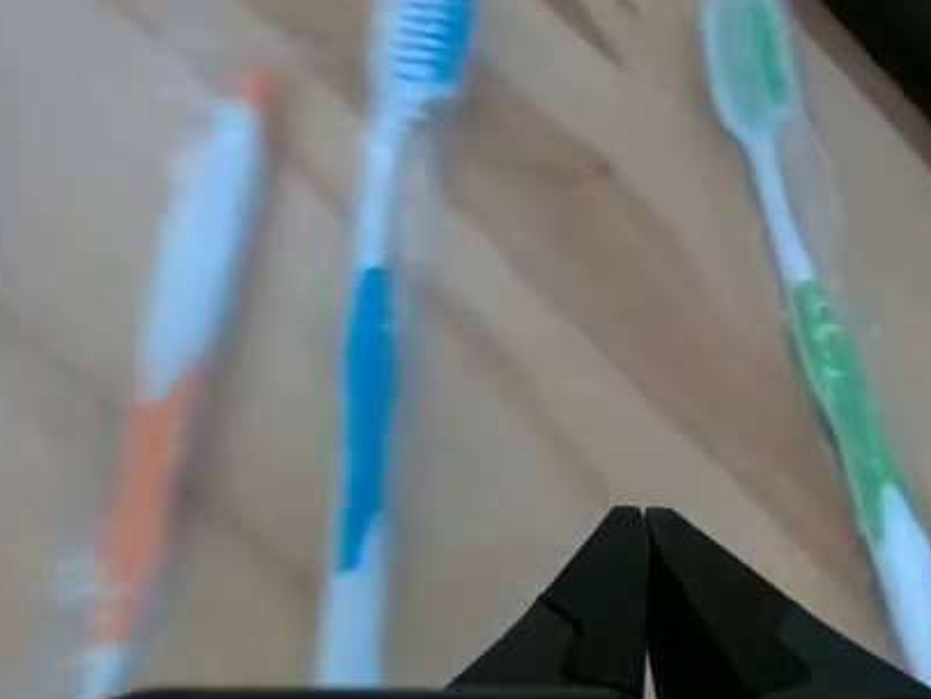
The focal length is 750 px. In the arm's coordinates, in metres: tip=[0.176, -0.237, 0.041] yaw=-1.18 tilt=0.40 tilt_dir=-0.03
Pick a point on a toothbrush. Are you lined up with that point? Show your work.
Toothbrush: at (748, 35)
Where the gripper would land: (578, 496)
Offset right in the picture ≈ 0.038 m
Offset up in the picture ≈ 0.102 m
Picture right, in the arm's axes = (cos(yaw), sin(yaw)) = (cos(-1.18), sin(-1.18)) = (0.381, -0.925)
Picture up, in the arm's axes = (-sin(yaw), cos(yaw)) = (0.925, 0.381)
Move = offset right · picture right + offset up · picture up = 0.038 · (0.381, -0.925) + 0.102 · (0.925, 0.381) = (0.109, 0.004) m
New position = tip + move = (0.176, -0.237) + (0.109, 0.004) = (0.285, -0.233) m
Distance to move = √(0.109² + 0.004²) = 0.109 m
Lined up (within 0.02 m)? 0.109 ≥ 0.02, so no
